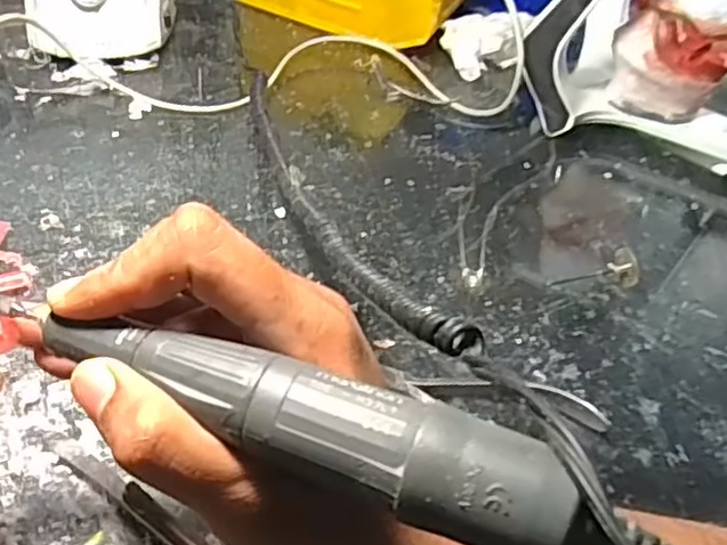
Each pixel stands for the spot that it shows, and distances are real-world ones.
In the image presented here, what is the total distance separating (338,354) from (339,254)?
12.2cm

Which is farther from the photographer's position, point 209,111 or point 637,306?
point 209,111

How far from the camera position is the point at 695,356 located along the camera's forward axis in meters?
0.41

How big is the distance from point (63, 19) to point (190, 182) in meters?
0.17

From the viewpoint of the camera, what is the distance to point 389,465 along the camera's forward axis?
0.530ft

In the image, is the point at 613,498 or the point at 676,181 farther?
the point at 676,181

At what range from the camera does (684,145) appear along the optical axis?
1.796 feet

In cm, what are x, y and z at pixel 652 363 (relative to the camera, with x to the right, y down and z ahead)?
(14.5, 4.7, 40.4)

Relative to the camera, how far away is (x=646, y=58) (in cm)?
50.9

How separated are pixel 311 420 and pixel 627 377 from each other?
269 mm

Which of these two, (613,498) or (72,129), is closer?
(613,498)

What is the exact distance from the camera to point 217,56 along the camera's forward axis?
555mm

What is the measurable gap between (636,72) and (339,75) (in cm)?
20.2

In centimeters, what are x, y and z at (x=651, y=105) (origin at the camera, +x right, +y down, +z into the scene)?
(18.9, -11.2, 53.3)

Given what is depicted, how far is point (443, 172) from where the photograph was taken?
49.3 cm

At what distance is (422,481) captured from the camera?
159 mm

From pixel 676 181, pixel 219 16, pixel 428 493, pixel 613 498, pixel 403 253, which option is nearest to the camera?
pixel 428 493

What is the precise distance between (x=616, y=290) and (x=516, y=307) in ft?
0.21

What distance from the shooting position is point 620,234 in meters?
0.48

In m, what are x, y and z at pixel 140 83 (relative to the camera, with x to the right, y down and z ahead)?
(-0.162, -0.138, 0.510)

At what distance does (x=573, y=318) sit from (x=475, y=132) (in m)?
0.18

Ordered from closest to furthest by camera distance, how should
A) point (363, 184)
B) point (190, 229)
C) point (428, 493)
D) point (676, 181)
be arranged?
point (428, 493), point (190, 229), point (363, 184), point (676, 181)

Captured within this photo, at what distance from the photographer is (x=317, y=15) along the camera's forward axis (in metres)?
0.61
